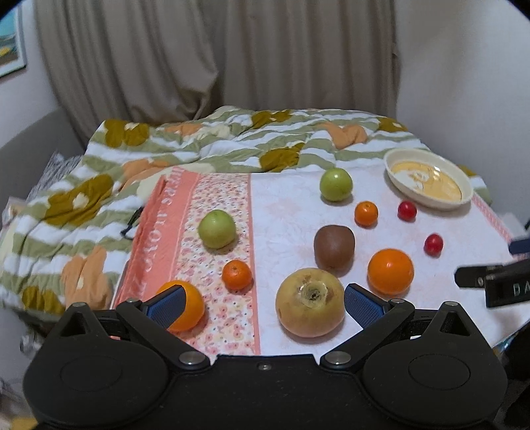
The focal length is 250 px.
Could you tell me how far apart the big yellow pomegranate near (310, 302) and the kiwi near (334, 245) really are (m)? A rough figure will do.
0.09 metres
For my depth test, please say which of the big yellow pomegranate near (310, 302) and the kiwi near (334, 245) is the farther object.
the kiwi
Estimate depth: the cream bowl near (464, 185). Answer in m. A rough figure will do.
0.38 metres
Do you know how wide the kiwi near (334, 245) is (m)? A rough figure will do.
0.05 metres
